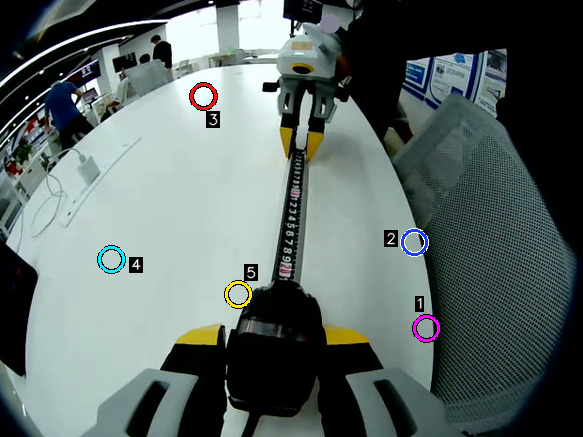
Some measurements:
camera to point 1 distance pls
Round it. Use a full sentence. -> As far as I can tell, point 1 is 15 cm from the camera.
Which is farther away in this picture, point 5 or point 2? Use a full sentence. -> Comparing point 5 with point 2, the object at greater depth is point 2.
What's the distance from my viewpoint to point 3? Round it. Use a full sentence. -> Point 3 has a depth from the camera of 58 cm.
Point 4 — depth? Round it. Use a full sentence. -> The z-distance from the camera to point 4 is 17 cm.
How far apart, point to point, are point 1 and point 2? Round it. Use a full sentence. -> The 3D distance between point 1 and point 2 comes to 11 cm.
